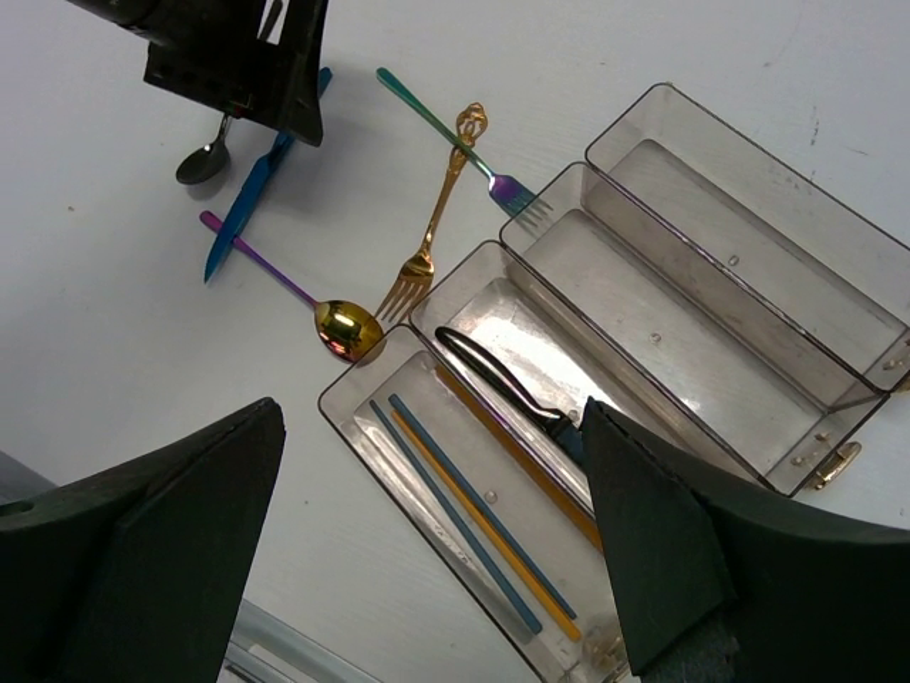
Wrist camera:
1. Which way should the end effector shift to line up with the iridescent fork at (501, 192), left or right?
Right.
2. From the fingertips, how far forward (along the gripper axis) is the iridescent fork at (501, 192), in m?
0.286 metres.
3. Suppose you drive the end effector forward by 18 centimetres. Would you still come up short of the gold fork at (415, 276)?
Yes.
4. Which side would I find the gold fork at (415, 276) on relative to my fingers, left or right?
Left.
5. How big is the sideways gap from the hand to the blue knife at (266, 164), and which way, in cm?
15.7 centimetres to the left.
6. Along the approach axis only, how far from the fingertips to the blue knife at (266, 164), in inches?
13.3 inches.
